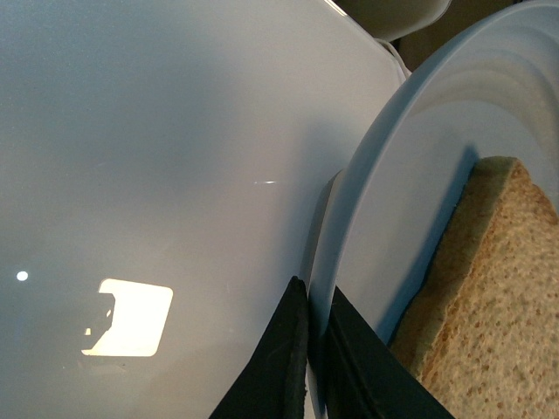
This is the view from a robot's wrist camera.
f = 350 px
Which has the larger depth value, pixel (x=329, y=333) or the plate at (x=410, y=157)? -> the plate at (x=410, y=157)
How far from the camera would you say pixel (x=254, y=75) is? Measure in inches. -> roughly 16.9 inches
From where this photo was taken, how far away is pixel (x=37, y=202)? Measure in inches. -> roughly 11.7 inches
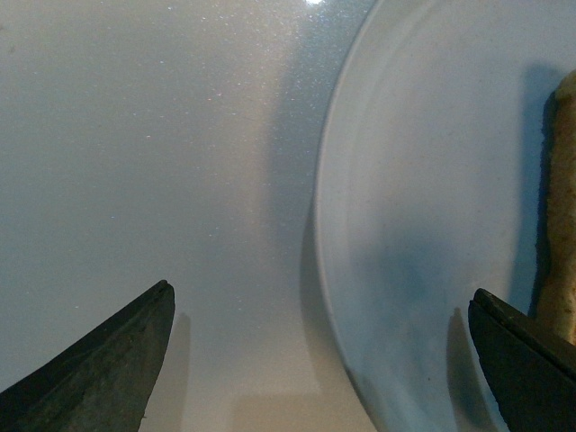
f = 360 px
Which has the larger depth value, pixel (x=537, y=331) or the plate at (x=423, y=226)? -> the plate at (x=423, y=226)
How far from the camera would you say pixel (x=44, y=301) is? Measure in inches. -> roughly 4.6 inches
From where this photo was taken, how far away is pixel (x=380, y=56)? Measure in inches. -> roughly 4.4 inches
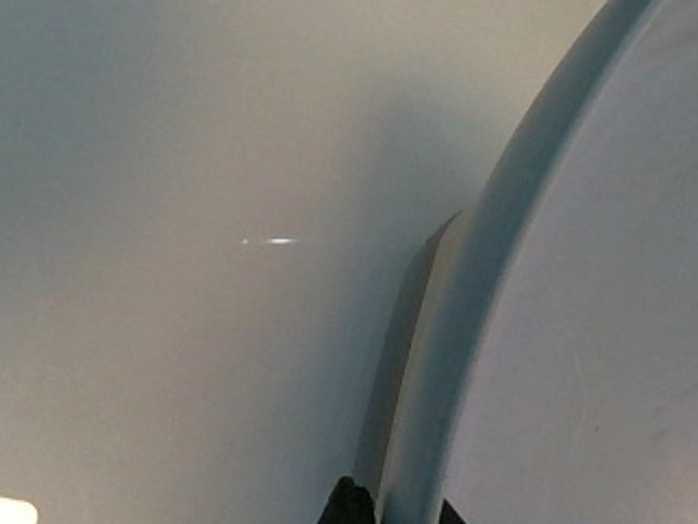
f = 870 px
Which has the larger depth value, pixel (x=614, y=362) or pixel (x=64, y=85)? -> pixel (x=64, y=85)
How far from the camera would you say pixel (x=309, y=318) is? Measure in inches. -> roughly 17.7 inches
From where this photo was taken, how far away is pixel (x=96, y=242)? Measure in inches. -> roughly 15.0 inches
